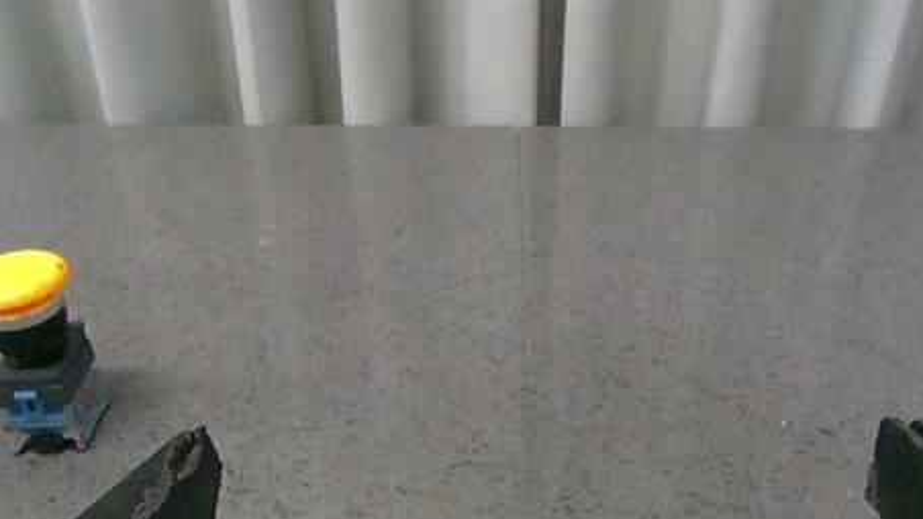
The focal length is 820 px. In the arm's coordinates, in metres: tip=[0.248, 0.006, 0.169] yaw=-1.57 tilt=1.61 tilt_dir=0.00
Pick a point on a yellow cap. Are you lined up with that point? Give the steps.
Yellow cap: pixel (13, 282)
Spot straight below the gripper: below the picture
Gap right in the picture ~ -0.171 m
Gap up in the picture ~ 0.179 m
Picture right, in the arm's axes = (cos(yaw), sin(yaw)) = (cos(-1.57), sin(-1.57)) = (0.001, -1.000)
Picture up, in the arm's axes = (-sin(yaw), cos(yaw)) = (1.000, 0.001)
Move = gap right * picture right + gap up * picture up = -0.171 * (0.001, -1.000) + 0.179 * (1.000, 0.001) = (0.179, 0.171) m
Goal = tip + move = (0.248, 0.006) + (0.179, 0.171) = (0.427, 0.177) m
Length of the move = sqrt(0.179**2 + 0.171**2) = 0.248 m
Lined up (within 0.02 m)? 0.248 >= 0.02, so no
